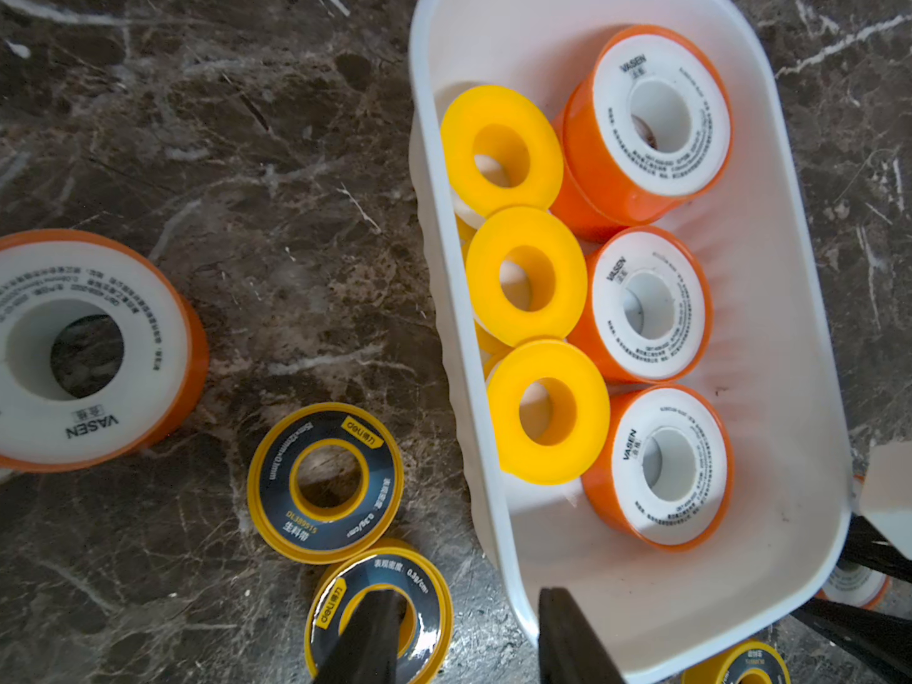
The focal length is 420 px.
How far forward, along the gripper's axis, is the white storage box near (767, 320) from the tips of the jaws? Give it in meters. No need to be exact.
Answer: Approx. 0.12 m
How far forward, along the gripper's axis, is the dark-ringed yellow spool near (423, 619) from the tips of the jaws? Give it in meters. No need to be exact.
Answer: Approx. 0.04 m
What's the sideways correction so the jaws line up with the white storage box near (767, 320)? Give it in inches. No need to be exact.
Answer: Right: 6 in
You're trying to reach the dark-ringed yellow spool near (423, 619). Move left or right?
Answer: Left
